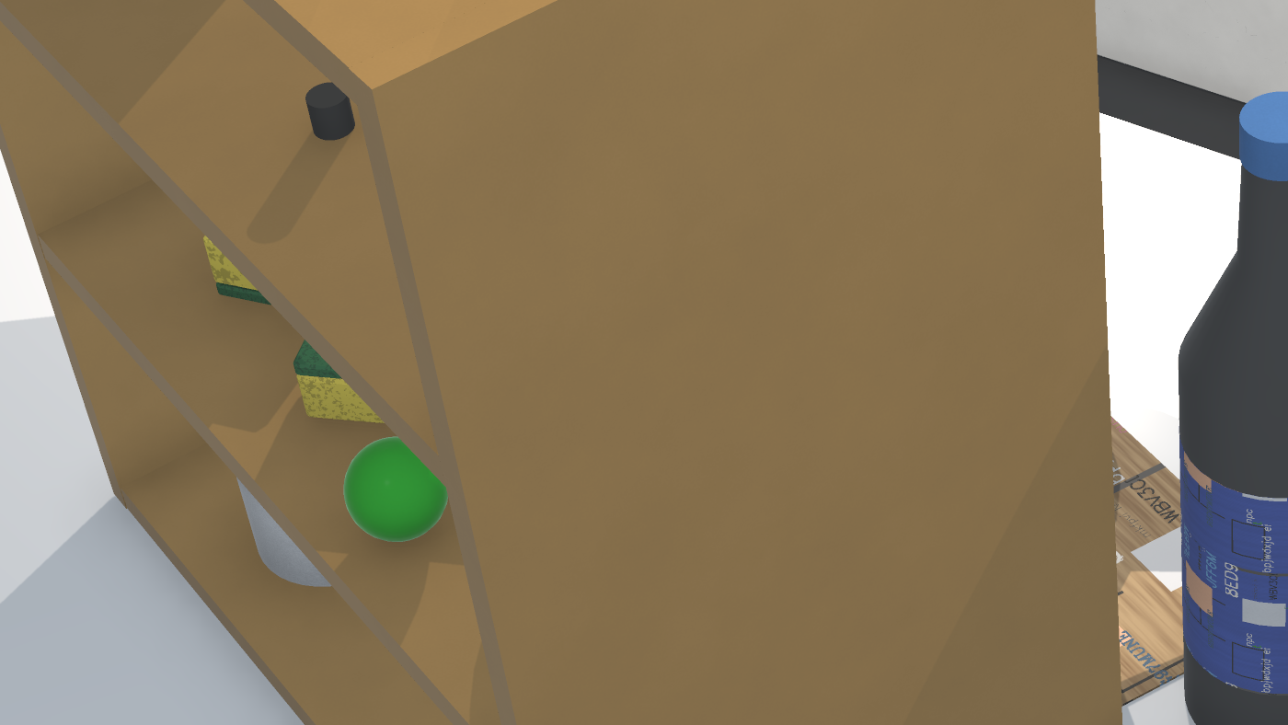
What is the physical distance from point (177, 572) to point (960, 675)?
418 mm

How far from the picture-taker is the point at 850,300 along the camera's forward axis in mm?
1051

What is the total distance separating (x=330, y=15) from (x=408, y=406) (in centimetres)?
15.4

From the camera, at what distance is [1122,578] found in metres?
1.37

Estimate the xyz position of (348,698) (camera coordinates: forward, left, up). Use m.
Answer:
(1.352, 0.127, -0.145)

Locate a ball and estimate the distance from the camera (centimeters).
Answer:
[393, 492], 117.1 centimeters

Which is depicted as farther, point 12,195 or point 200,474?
point 12,195

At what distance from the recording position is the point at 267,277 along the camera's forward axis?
1.08 metres

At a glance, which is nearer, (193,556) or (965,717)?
(965,717)

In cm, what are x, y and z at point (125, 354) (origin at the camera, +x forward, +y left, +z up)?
(143.3, 23.7, 0.4)

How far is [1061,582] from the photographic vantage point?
1.20 meters

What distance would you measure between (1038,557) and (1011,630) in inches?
1.33

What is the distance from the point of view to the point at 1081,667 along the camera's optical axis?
4.070ft

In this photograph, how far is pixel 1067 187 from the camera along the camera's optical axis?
3.557ft

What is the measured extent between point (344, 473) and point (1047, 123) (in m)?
0.33

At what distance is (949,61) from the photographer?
3.340ft

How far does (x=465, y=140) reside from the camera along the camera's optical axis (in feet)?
3.02

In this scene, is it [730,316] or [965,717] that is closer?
[730,316]
